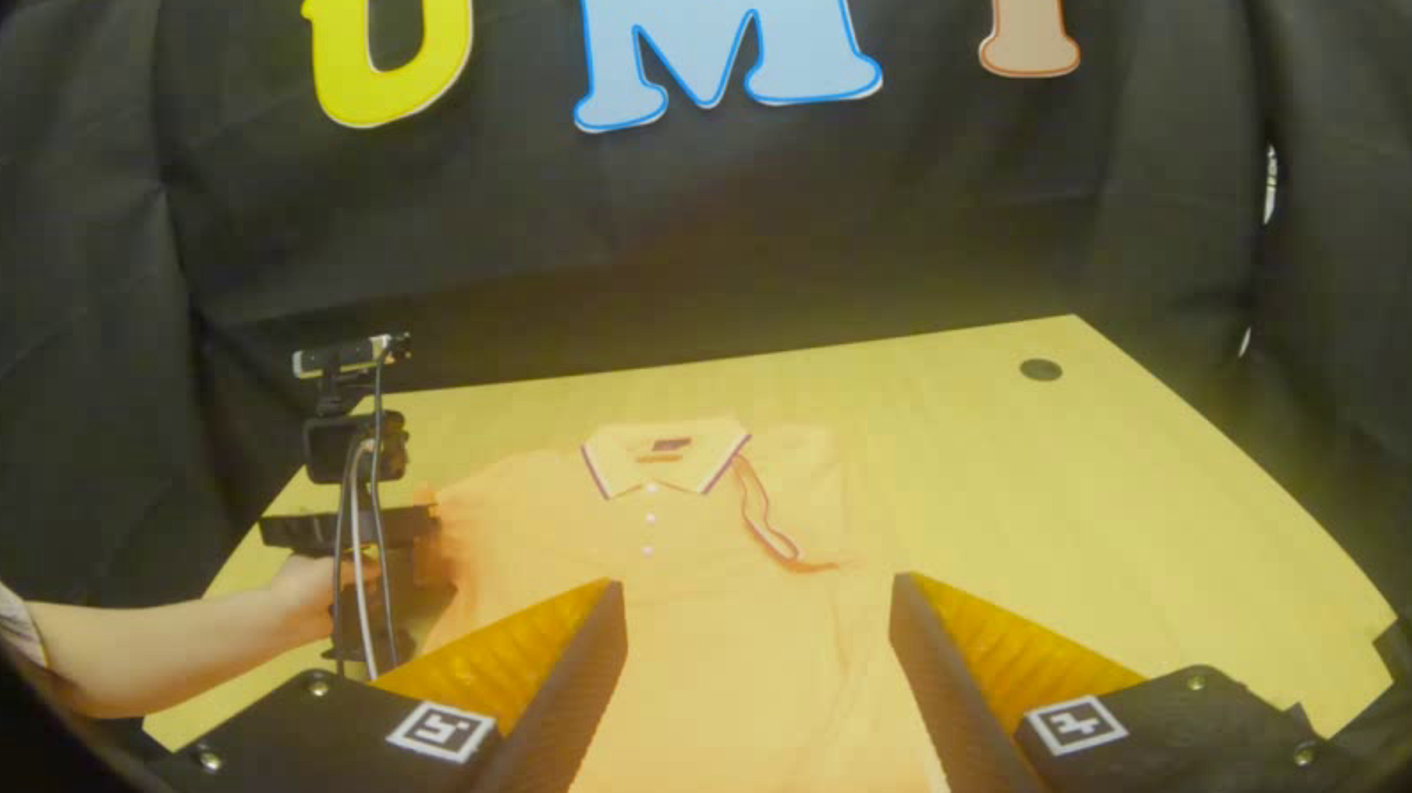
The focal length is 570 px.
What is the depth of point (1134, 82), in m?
0.543
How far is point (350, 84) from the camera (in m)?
0.536
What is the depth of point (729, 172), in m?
0.626
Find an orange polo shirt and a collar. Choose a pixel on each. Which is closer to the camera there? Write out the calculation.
Orange polo shirt: pixel (742, 772), depth ≈ 25.6 cm
Collar: pixel (678, 453), depth ≈ 55.1 cm
Comparison: 25.6 < 55.1
Closer: orange polo shirt
